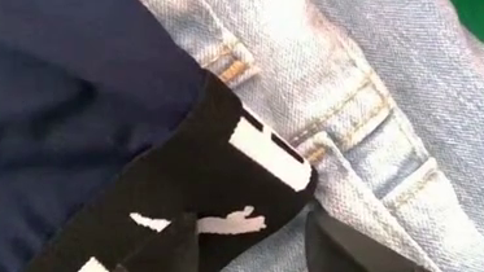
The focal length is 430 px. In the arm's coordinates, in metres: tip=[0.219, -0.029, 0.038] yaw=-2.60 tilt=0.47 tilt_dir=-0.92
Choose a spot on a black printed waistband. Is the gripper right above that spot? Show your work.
Black printed waistband: pixel (235, 181)
Going straight down, the gripper lands at: (248, 241)
Offset right in the picture ≈ -0.003 m
Offset up in the picture ≈ 0.015 m
Picture right, in the arm's axes = (cos(yaw), sin(yaw)) = (cos(-2.60), sin(-2.60)) = (-0.857, -0.516)
Picture up, in the arm's axes = (-sin(yaw), cos(yaw)) = (0.516, -0.857)
Move = offset right · picture right + offset up · picture up = -0.003 · (-0.857, -0.516) + 0.015 · (0.516, -0.857) = (0.010, -0.011) m
New position = tip + move = (0.219, -0.029) + (0.010, -0.011) = (0.229, -0.040) m
Length of the move = √(0.010² + (-0.011)²) = 0.015 m
Lined up (within 0.02 m)? 0.015 < 0.02, so yes
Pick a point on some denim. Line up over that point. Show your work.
Denim: pixel (404, 143)
Going straight down, the gripper lands at: (248, 241)
Offset right in the picture ≈ 0.044 m
Offset up in the picture ≈ 0.027 m
Picture right, in the arm's axes = (cos(yaw), sin(yaw)) = (cos(-2.60), sin(-2.60)) = (-0.857, -0.516)
Picture up, in the arm's axes = (-sin(yaw), cos(yaw)) = (0.516, -0.857)
Move = offset right · picture right + offset up · picture up = 0.044 · (-0.857, -0.516) + 0.027 · (0.516, -0.857) = (-0.024, -0.046) m
New position = tip + move = (0.219, -0.029) + (-0.024, -0.046) = (0.195, -0.075) m
Length of the move = √((-0.024)² + (-0.046)²) = 0.052 m
Lined up before the move (within 0.02 m)? 0.052 ≥ 0.02, so no
